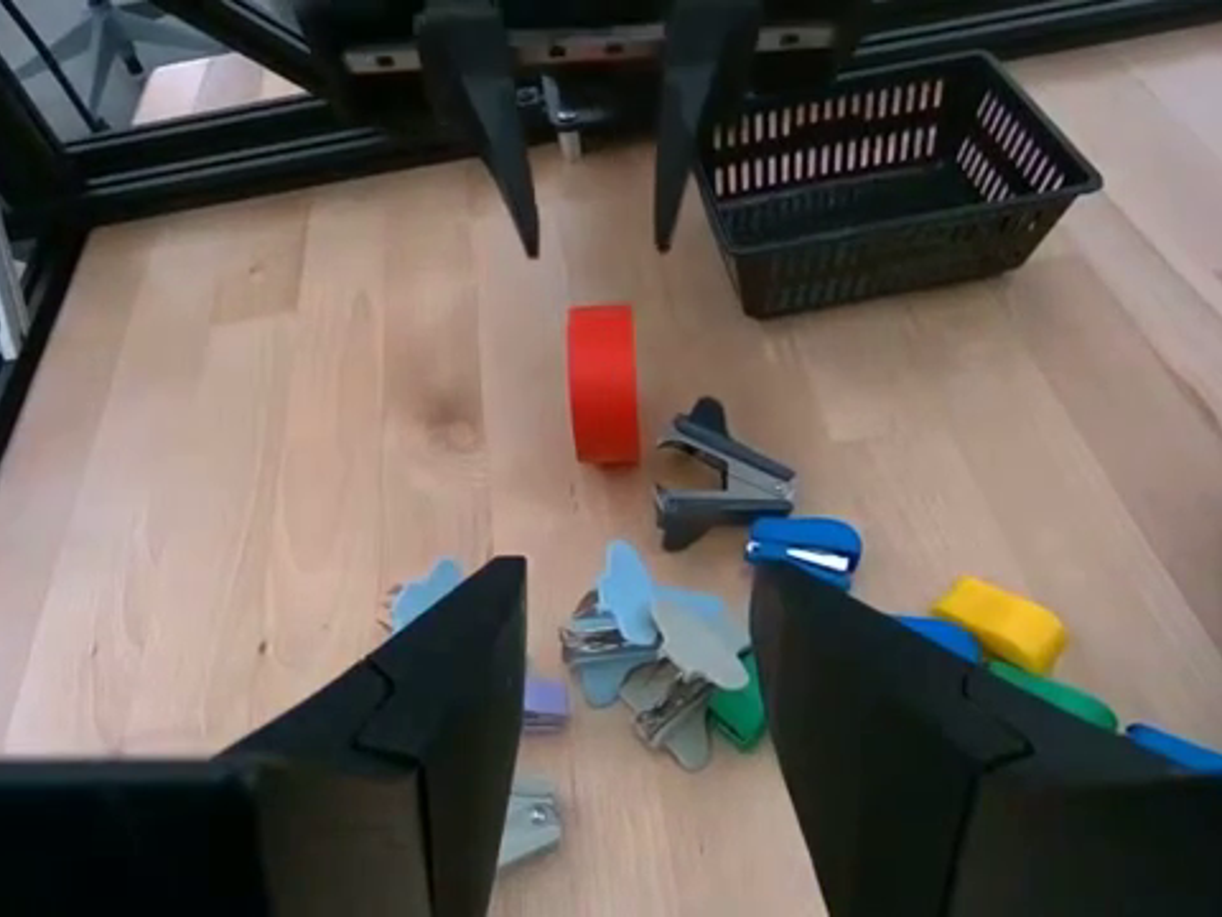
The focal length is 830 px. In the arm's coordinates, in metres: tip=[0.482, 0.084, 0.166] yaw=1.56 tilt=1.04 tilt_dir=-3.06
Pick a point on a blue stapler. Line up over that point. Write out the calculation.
Blue stapler: at (815, 543)
Spot straight below the gripper: (698, 881)
Gap right in the image ≈ 0.051 m
Gap up in the image ≈ 0.104 m
Image right, in the arm's axes = (cos(yaw), sin(yaw)) = (cos(1.56), sin(1.56)) = (0.011, 1.000)
Image up, in the arm's axes = (-sin(yaw), cos(yaw)) = (-1.000, 0.011)
Move = gap right * image right + gap up * image up = 0.051 * (0.011, 1.000) + 0.104 * (-1.000, 0.011) = (-0.103, 0.052) m
Goal = tip + move = (0.482, 0.084) + (-0.103, 0.052) = (0.379, 0.136) m
Distance to move = sqrt((-0.103)^2 + 0.052^2) = 0.115 m
Lined up before moving (within 0.02 m)? 0.115 >= 0.02, so no
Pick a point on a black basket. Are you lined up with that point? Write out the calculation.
Black basket: at (889, 182)
Spot straight below the gripper: (698, 881)
Gap right in the image ≈ 0.128 m
Gap up in the image ≈ 0.322 m
Image right, in the arm's axes = (cos(yaw), sin(yaw)) = (cos(1.56), sin(1.56)) = (0.011, 1.000)
Image up, in the arm's axes = (-sin(yaw), cos(yaw)) = (-1.000, 0.011)
Move = gap right * image right + gap up * image up = 0.128 * (0.011, 1.000) + 0.322 * (-1.000, 0.011) = (-0.321, 0.132) m
Goal = tip + move = (0.482, 0.084) + (-0.321, 0.132) = (0.161, 0.216) m
Distance to move = sqrt((-0.321)^2 + 0.132^2) = 0.347 m
Lined up (within 0.02 m)? 0.347 >= 0.02, so no
